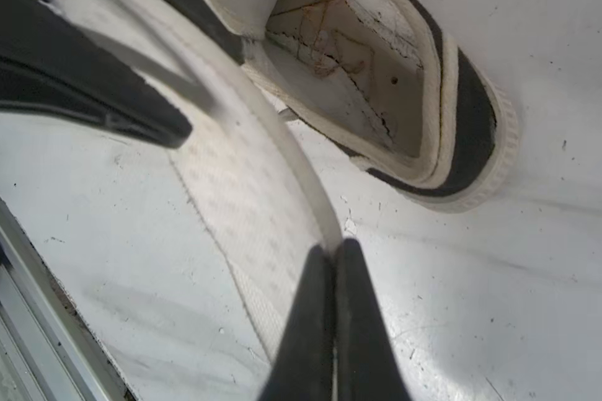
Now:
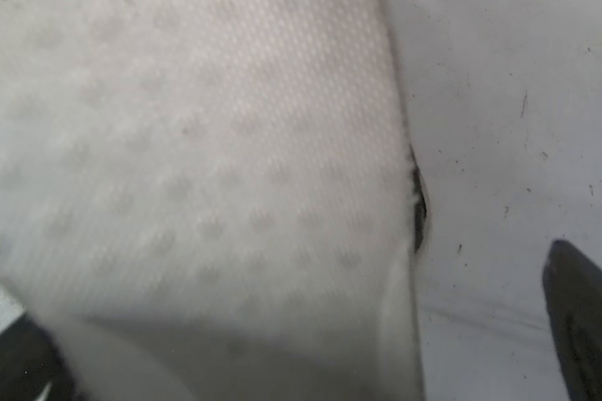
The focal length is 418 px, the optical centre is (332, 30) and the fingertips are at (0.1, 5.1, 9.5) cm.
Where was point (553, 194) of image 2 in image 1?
out of view
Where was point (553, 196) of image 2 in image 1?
out of view
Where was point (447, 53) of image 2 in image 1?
out of view
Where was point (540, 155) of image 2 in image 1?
out of view
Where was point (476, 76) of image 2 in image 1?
out of view
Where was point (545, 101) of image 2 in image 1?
out of view
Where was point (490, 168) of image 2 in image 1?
[591, 60]
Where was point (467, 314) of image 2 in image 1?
[579, 202]
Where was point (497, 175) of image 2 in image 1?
[600, 66]
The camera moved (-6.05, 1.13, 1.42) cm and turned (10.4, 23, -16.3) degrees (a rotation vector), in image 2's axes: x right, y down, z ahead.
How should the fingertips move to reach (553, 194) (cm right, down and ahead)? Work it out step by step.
Same point in image 1: out of view, so can't triangulate
Estimated depth: about 22.9 cm
Right of the camera: about 12.2 cm
Down from the camera: about 8.4 cm
Offset = (right, down, depth) - fingertips = (12.2, 8.4, 22.9) - (0.1, 5.1, 9.5) = (12.1, 3.3, 13.4) cm
Between the fingers? no
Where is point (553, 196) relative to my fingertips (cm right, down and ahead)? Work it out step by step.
Same point in image 1: out of view, so can't triangulate
Estimated depth: about 22.8 cm
Right of the camera: about 12.1 cm
Down from the camera: about 8.5 cm
Offset = (right, down, depth) - fingertips = (12.1, 8.5, 22.8) - (0.1, 5.1, 9.5) = (12.0, 3.4, 13.3) cm
Between the fingers? no
